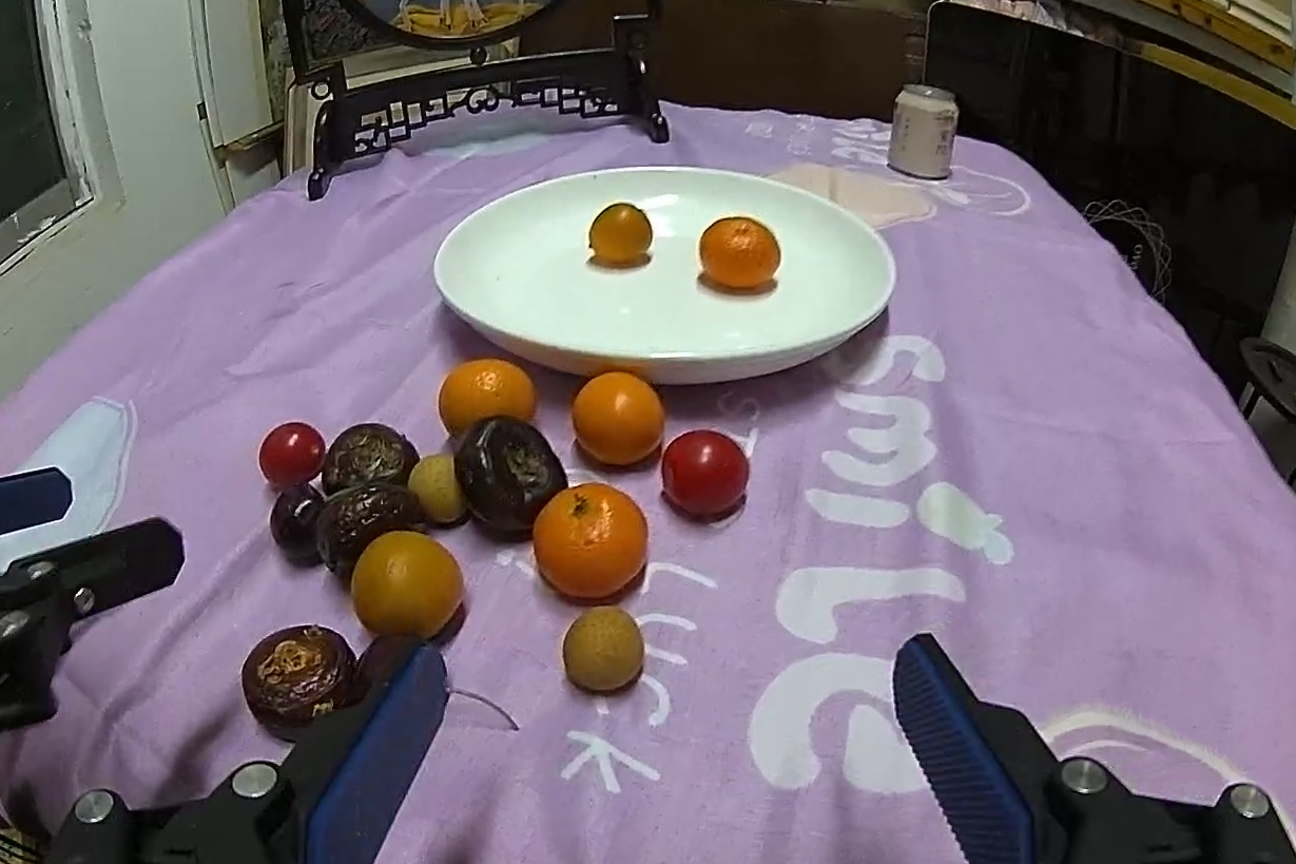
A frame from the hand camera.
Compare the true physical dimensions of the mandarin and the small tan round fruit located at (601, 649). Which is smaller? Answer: the small tan round fruit
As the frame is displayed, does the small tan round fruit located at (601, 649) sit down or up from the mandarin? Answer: down
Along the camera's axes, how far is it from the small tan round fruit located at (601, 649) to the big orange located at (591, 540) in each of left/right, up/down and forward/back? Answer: left: 0.5 cm, up: 2.8 cm, forward: 2.3 cm
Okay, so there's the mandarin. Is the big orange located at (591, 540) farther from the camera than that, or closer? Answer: closer
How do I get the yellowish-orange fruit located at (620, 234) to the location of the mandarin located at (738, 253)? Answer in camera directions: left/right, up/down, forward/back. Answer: right: 6.6 cm, down: 1.9 cm, back: 2.1 cm
